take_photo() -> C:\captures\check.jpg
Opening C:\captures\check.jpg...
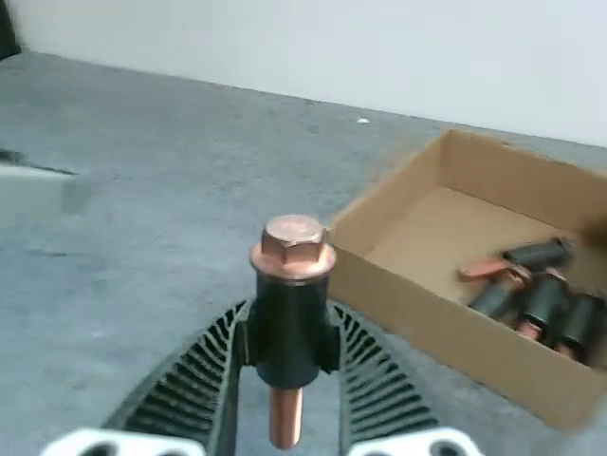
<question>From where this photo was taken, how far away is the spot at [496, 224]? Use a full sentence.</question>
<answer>Judging by eye, the spot at [496, 224] is 307 millimetres from the camera.</answer>
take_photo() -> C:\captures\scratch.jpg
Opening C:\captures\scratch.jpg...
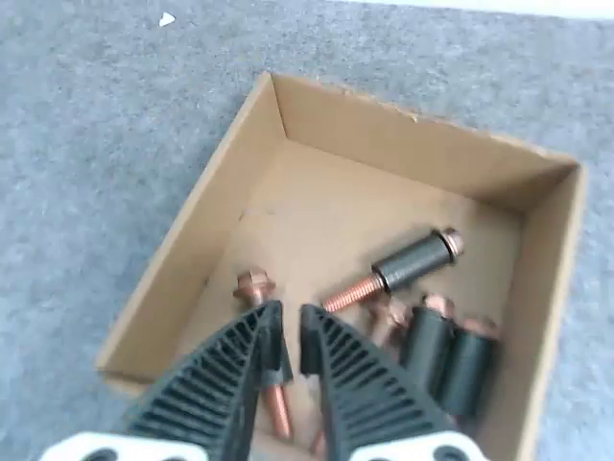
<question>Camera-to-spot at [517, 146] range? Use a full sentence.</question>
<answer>Seen from the camera, the spot at [517, 146] lies at a depth of 189 millimetres.</answer>
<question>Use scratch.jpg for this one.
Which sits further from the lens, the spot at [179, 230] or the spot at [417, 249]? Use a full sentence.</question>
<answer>Checking the spot at [417, 249] against the spot at [179, 230], the farther from the camera turns out to be the spot at [417, 249].</answer>
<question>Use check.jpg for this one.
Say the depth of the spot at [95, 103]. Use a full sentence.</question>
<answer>The estimated depth of the spot at [95, 103] from the camera is 506 millimetres.</answer>
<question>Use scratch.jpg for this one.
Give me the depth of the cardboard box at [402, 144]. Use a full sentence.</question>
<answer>The photo places the cardboard box at [402, 144] at a depth of 215 millimetres.</answer>
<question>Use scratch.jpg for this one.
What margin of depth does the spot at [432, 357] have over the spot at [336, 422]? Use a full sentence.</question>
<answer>Relative to the spot at [336, 422], the spot at [432, 357] is further back by 100 millimetres.</answer>
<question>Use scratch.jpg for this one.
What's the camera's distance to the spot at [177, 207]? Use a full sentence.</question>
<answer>Looking through the camera, the spot at [177, 207] is about 240 millimetres away.</answer>
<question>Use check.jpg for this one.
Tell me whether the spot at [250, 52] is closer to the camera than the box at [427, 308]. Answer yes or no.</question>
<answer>No.</answer>
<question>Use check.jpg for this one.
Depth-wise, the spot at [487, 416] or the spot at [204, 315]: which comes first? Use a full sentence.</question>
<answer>Comparing the spot at [487, 416] with the spot at [204, 315], the nearer to the camera is the spot at [487, 416].</answer>
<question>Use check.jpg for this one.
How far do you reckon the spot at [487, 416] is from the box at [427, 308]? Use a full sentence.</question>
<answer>As the crow flies, the spot at [487, 416] to the box at [427, 308] is 57 millimetres.</answer>
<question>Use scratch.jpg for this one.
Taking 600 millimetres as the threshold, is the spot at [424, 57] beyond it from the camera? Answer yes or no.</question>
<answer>No.</answer>
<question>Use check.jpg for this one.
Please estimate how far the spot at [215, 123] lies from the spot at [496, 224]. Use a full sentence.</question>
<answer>The 3D distance between the spot at [215, 123] and the spot at [496, 224] comes to 297 millimetres.</answer>
